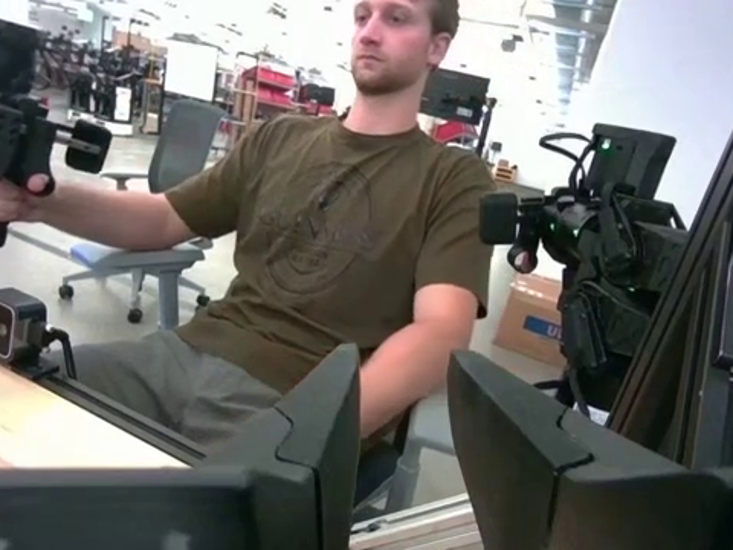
Q: Please report how much more distance separates the camera from the spot at pixel [229, 200] than from the spot at pixel [596, 281].
A: 24.9 centimetres.
Q: Which one's further back, the spot at pixel [429, 258] or the spot at pixel [636, 144]?
A: The spot at pixel [429, 258].
Q: camera to the spot at pixel [626, 147] distance pls
A: 47.0 centimetres.
Q: Is the spot at pixel [368, 378] nearer than 20 centimetres to the camera or not? True or false?
A: False.
Q: Let me know the depth of the spot at pixel [570, 303].
A: 45.7 centimetres.
Q: What is the distance between the spot at pixel [429, 258] and the spot at pixel [368, 378], measured point to point?
A: 16.6 centimetres.
